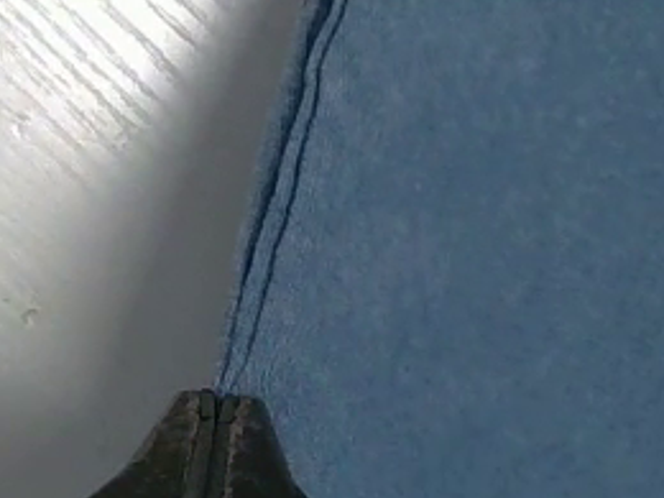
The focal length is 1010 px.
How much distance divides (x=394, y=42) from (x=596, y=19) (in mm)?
55

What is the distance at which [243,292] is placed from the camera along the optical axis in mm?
219

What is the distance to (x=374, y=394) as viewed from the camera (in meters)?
0.244

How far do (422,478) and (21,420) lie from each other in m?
0.100

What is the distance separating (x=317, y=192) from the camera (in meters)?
0.233

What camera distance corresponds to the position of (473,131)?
24.7 cm

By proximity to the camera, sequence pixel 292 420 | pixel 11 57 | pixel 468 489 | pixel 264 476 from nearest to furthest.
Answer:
pixel 264 476
pixel 11 57
pixel 292 420
pixel 468 489

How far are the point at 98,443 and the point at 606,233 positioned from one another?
13.9 centimetres

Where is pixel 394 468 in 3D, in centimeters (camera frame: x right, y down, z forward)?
(1.5, 5.5, 24.9)

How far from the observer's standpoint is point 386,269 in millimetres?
242

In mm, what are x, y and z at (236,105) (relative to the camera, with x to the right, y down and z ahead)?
(-22, -32, 227)

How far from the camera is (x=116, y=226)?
219 millimetres

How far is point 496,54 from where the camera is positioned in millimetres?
247

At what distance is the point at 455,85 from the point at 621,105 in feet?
0.155

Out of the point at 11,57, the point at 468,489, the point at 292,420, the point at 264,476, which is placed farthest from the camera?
the point at 468,489

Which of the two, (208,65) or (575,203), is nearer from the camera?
(208,65)

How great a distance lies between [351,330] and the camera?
0.240 m

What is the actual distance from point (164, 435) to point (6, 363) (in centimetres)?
10.5

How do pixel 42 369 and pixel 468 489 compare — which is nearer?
pixel 42 369

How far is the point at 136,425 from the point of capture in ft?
0.739

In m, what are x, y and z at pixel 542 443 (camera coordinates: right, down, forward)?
(0.055, 0.051, 0.265)

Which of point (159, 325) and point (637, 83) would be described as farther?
point (637, 83)
